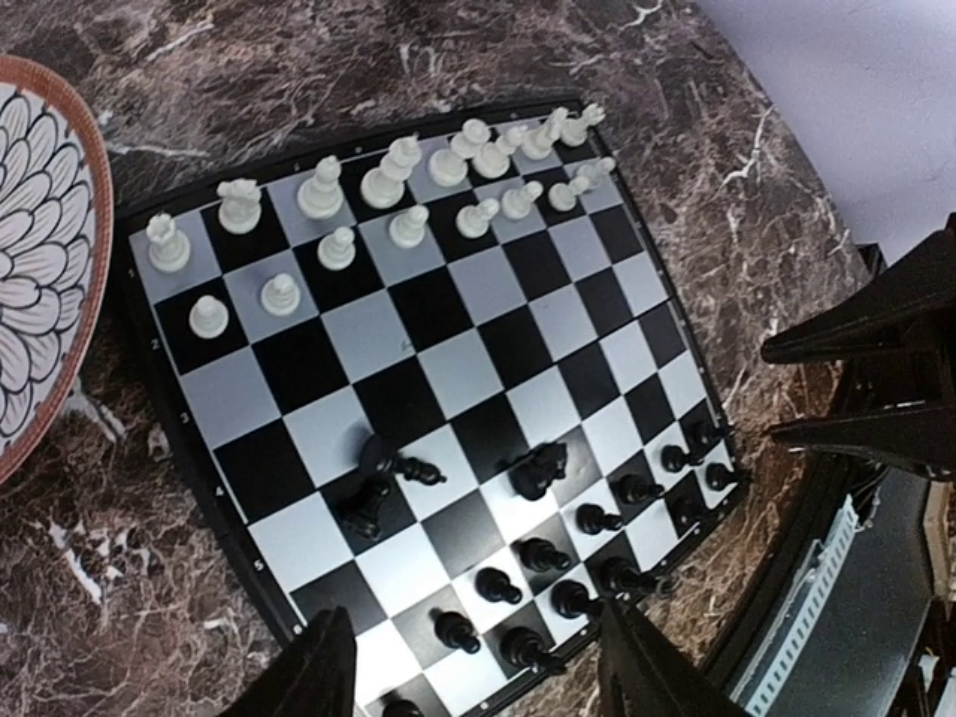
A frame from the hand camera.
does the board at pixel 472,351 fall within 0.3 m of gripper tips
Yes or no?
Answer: Yes
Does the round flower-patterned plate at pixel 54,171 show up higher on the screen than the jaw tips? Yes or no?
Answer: Yes.
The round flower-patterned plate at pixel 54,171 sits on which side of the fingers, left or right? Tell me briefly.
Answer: Looks like left.
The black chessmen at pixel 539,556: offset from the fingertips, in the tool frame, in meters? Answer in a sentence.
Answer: Using the gripper's own axes, the move from the fingertips to the black chessmen at pixel 539,556 is 0.031 m to the right, 0.085 m down and 0.104 m forward.
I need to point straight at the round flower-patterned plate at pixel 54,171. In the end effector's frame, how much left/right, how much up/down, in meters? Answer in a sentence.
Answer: Go 0.184 m to the left and 0.096 m up.
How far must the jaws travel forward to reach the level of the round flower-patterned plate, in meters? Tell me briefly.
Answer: Around 0.120 m to go.
